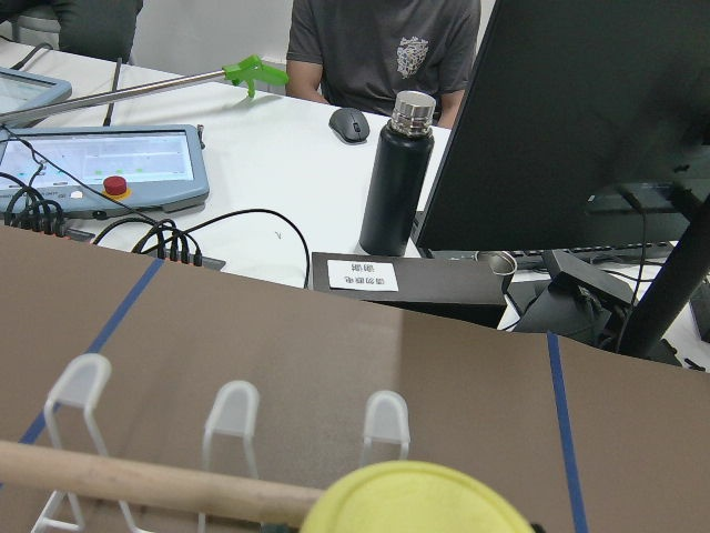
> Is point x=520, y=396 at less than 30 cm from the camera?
No.
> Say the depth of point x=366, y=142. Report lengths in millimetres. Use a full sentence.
The distance between the lens and point x=366, y=142 is 1003 mm.
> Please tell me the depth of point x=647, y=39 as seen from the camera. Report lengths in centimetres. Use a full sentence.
Seen from the camera, point x=647, y=39 lies at a depth of 41.8 cm.
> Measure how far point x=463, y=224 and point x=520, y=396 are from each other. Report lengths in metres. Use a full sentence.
The estimated distance from point x=520, y=396 to point x=463, y=224 is 0.179 m.
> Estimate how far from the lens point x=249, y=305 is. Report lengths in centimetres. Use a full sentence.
The depth of point x=249, y=305 is 48.7 cm.
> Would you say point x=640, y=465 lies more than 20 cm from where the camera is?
Yes.
